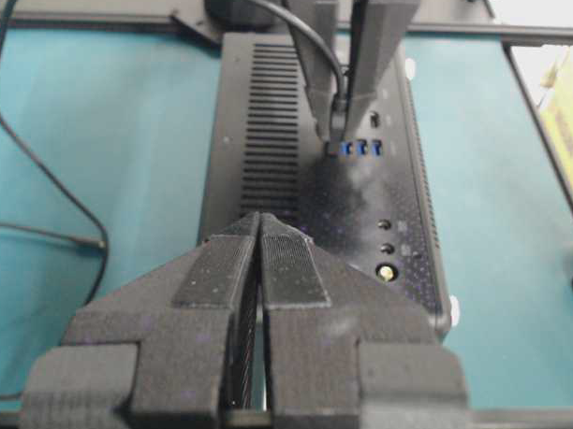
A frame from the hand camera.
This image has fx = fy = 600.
If I drew a straight line from the USB plug at column 337, row 146 to the spot at column 175, row 378, how long would it be in cm?
=> 26.0
Camera-to-vent grille at column 267, row 108 range in cm?
=> 35.6
Which of the spot at column 72, row 188 and the USB plug at column 337, row 146 is the camera farther from?
=> spot at column 72, row 188
Which one is more distant from the lens: the spot at column 264, row 143 or the spot at column 153, row 129?
=> spot at column 153, row 129
Depth reading at the spot at column 465, row 176 in cm?
=> 61.0
What is the distance between the vent grille at column 267, row 108 and the spot at column 465, row 176, measured point to point in cm?
=> 32.0
Which is closer: the spot at column 565, row 33, the spot at column 133, row 334?
=> spot at column 133, row 334
Please estimate how far the spot at column 153, row 129 lies from the spot at column 133, row 334. In cm, please.
=> 55.7
